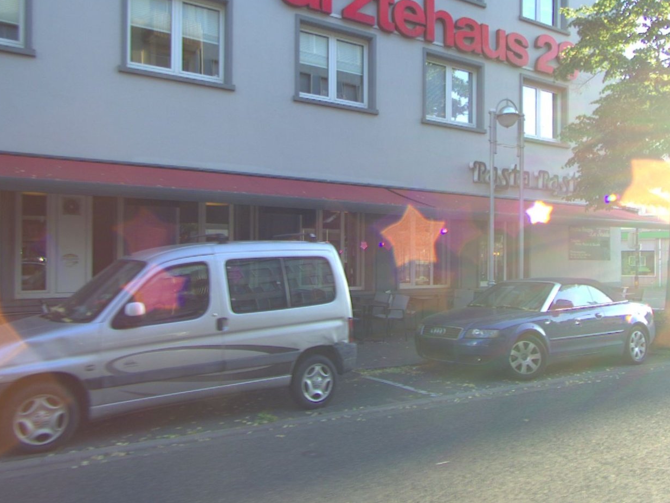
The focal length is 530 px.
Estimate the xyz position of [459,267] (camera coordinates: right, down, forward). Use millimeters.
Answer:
(3037, 373, 13174)

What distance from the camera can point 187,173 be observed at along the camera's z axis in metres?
8.69

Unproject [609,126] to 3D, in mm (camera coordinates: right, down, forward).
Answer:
(5882, -2583, 11747)

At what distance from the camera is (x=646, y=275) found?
116ft

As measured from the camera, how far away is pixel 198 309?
16.4 feet

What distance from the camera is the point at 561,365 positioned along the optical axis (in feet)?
27.0

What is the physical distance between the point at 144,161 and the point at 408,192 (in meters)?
5.28

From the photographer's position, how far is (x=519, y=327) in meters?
7.48

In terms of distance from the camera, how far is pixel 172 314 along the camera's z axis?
4.98m

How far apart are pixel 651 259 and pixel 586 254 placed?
26549mm

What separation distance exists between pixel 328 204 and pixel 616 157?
7.19 metres

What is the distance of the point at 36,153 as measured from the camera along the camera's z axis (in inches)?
317

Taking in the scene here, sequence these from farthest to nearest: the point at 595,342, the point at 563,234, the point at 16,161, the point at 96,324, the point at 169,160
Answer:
the point at 563,234 → the point at 169,160 → the point at 595,342 → the point at 16,161 → the point at 96,324

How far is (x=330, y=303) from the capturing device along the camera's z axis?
5906mm

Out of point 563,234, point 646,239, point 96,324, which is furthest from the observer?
point 646,239

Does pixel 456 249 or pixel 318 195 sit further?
pixel 456 249

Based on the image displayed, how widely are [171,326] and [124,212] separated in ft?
15.8

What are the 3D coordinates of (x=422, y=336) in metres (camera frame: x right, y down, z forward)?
(1.27, 1.20, 7.86)

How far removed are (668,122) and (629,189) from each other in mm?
1696

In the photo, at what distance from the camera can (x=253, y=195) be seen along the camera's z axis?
26.9 ft

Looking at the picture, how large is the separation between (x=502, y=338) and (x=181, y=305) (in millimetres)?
4308

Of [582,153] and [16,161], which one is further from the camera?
[582,153]

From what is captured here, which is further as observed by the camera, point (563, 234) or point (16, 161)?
point (563, 234)
